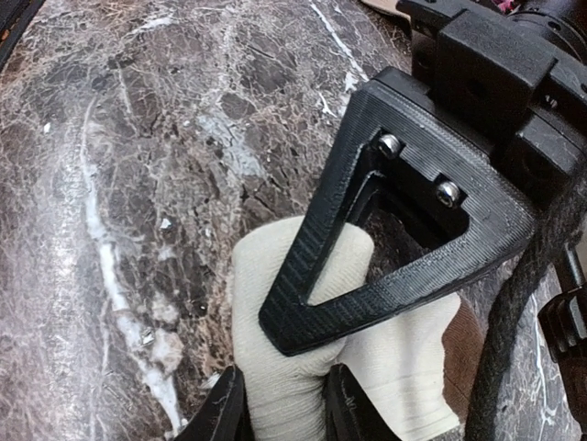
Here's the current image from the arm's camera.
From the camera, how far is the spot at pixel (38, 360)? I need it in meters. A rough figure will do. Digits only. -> 0.08
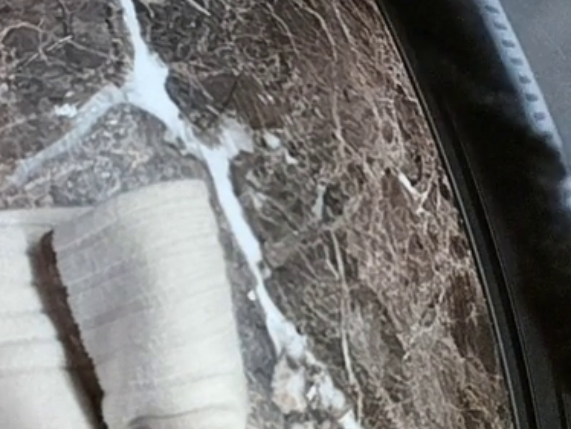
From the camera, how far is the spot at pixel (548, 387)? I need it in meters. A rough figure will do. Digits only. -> 0.21
